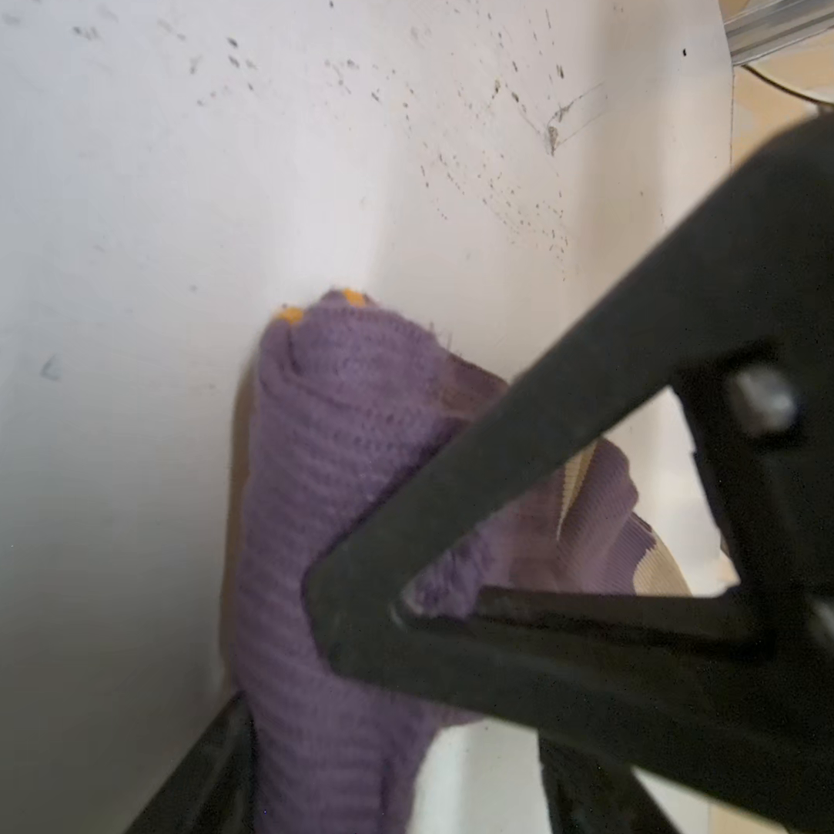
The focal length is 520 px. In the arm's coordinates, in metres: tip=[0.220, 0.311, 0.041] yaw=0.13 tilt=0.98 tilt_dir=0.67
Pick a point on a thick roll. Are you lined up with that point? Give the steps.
Thick roll: at (324, 497)
Going straight down, the gripper lands at: (395, 722)
Gap right in the image ≈ -0.016 m
Gap up in the image ≈ 0.040 m
Image right, in the arm's axes = (cos(yaw), sin(yaw)) = (cos(0.13), sin(0.13)) = (0.992, 0.130)
Image up, in the arm's axes = (-sin(yaw), cos(yaw)) = (-0.130, 0.992)
Move = gap right * image right + gap up * image up = -0.016 * (0.992, 0.130) + 0.040 * (-0.130, 0.992) = (-0.021, 0.038) m
Target = tip + move = (0.220, 0.311) + (-0.021, 0.038) = (0.199, 0.349) m
Distance to move = sqrt((-0.021)^2 + 0.038^2) = 0.043 m
Lined up (within 0.02 m)? 0.043 >= 0.02, so no
